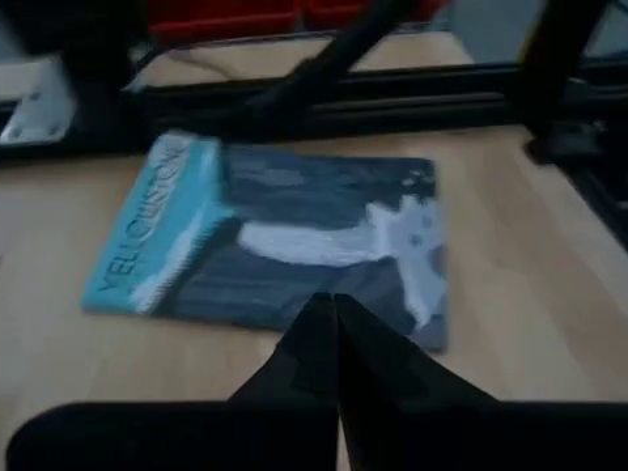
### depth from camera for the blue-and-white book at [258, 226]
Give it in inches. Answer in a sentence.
The depth of the blue-and-white book at [258, 226] is 11.2 in.

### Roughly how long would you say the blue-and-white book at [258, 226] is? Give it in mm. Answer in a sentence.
Based on the photo, the length of the blue-and-white book at [258, 226] is estimated at 216 mm.

